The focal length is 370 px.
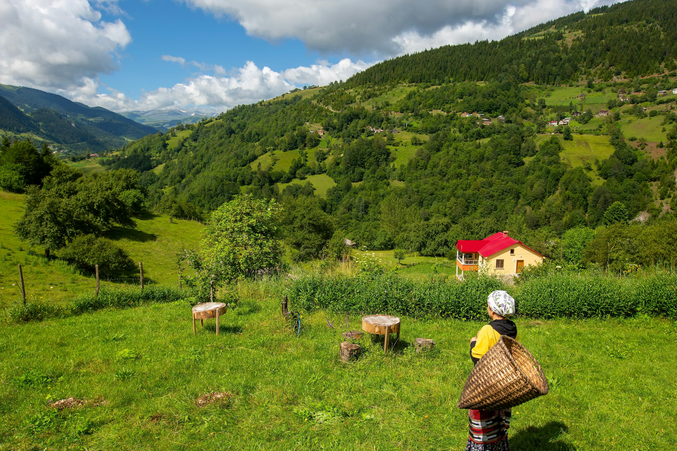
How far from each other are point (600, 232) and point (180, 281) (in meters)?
52.5

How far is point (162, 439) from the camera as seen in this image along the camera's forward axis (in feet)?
15.5

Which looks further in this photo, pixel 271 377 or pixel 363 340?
pixel 363 340

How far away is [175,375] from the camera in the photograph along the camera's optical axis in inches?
259

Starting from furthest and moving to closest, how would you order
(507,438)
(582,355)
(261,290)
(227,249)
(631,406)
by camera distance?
(227,249), (261,290), (582,355), (631,406), (507,438)

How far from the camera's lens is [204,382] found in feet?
20.6

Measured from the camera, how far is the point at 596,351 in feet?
26.5

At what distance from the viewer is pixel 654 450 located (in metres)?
4.59

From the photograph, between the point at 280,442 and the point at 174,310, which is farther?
the point at 174,310

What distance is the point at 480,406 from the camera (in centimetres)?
364

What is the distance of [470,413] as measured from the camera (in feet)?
13.1

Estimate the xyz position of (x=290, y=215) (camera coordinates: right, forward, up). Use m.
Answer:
(-7.34, 57.47, 1.27)

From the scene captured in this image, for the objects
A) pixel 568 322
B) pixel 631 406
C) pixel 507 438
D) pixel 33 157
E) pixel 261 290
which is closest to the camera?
pixel 507 438

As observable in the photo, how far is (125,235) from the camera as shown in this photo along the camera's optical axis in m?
41.9

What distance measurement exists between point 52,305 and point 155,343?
5.37 m

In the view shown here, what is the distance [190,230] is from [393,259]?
37.6m

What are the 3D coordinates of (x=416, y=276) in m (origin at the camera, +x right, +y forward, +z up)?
(2.80, 13.16, -1.86)

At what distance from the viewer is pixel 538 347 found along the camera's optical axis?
8.21m

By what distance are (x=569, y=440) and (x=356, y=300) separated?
684 centimetres

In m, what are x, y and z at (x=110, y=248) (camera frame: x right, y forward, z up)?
(-17.79, 29.47, -1.94)

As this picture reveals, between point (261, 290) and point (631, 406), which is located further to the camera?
point (261, 290)

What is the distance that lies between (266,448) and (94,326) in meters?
7.51

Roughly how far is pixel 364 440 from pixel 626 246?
42.7 m
